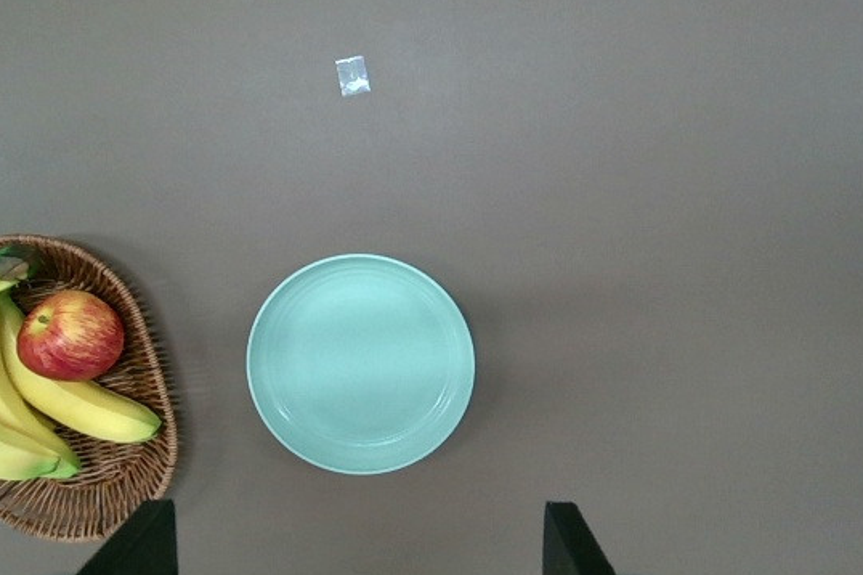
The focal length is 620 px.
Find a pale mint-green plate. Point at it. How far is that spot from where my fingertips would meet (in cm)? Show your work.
Where the fingertips would meet: pixel (362, 515), depth ≈ 16.4 cm
Pale mint-green plate: pixel (358, 362), depth ≈ 55.9 cm
Ahead = object depth − fingertip depth = 55.9 − 16.4 = 39.5 cm
Right of the fingertips ≈ -2.8 cm
Down from the fingertips ≈ 1.1 cm
Total distance = √(ahead² + right² + down²) = √(39.5² + (-2.8)² + 1.1²) = 39.6 cm
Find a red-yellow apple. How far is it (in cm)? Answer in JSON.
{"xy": [71, 334], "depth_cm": 48.9}
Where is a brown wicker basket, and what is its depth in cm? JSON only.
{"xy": [132, 456], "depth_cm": 57.0}
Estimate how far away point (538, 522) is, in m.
0.589
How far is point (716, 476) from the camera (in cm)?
58.1
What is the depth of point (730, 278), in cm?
55.1
